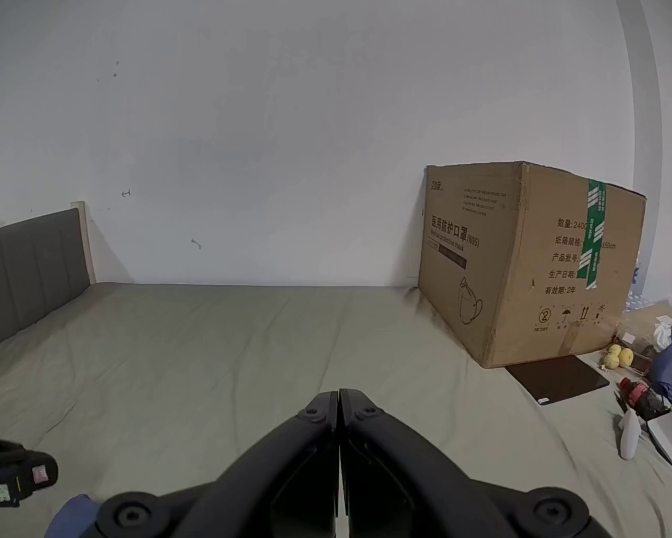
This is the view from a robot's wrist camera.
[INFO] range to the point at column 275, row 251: 45.2in
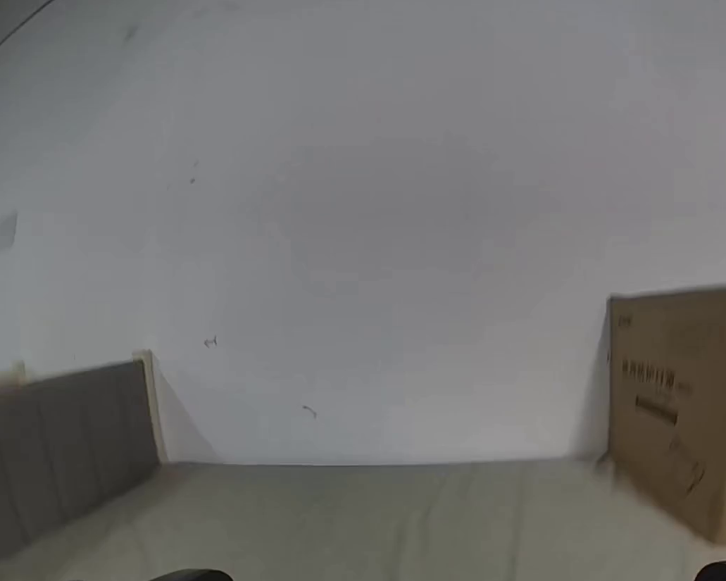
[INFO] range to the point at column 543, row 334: 41.9in
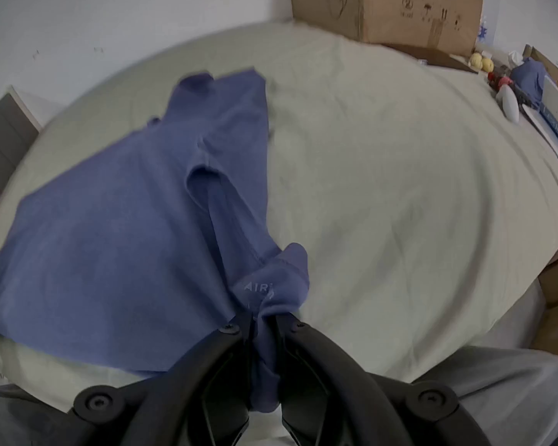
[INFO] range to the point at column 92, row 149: 10.0in
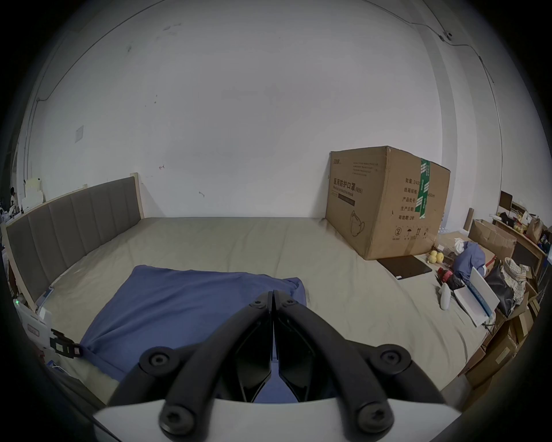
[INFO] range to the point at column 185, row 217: 43.8in
